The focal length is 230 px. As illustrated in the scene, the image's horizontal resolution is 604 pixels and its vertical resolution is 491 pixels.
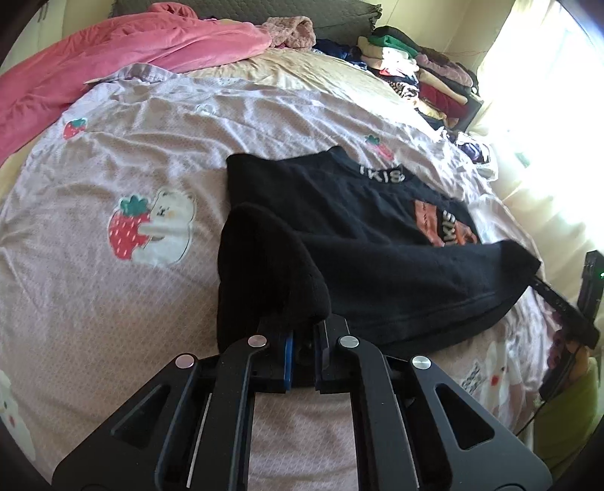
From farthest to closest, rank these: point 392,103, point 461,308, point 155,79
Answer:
point 392,103 > point 155,79 > point 461,308

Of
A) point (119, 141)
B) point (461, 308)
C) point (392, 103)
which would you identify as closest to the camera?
point (461, 308)

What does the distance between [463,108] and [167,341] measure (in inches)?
83.97

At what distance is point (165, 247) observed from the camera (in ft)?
0.567

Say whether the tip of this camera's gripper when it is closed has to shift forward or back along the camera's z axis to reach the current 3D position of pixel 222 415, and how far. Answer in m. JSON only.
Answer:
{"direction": "back", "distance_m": 0.087}

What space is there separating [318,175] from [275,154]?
79 mm

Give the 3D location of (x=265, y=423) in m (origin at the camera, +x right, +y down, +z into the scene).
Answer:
(-0.024, 0.117, 0.115)

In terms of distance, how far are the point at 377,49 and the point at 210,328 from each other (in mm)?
1885

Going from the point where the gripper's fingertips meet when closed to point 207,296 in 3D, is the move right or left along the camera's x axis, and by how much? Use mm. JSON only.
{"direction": "left", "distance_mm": 71}

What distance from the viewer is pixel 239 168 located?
8.65 inches

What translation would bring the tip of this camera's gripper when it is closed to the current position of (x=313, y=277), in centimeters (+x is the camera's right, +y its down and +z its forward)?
(0.5, -1.9, -2.8)

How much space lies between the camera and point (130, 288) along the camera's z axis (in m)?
0.143

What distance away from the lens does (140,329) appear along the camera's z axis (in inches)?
5.05

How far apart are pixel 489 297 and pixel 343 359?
22.2cm

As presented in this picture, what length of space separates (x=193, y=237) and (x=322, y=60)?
53.21 inches

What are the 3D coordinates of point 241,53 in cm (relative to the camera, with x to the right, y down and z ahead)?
(-21.6, -67.8, 61.6)

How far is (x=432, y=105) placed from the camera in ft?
4.335

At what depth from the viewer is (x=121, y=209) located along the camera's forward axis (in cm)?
17.6

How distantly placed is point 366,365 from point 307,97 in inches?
20.45

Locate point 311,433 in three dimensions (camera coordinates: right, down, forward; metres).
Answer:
(0.006, 0.130, 0.117)

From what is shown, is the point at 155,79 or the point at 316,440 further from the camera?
the point at 155,79

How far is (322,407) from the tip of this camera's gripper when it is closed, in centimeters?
8.2

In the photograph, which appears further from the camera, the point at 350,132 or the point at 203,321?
the point at 350,132

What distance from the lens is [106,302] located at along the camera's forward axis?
5.07 inches

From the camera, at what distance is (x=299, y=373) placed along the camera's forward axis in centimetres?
13.4

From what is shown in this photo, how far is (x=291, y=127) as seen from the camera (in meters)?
0.327
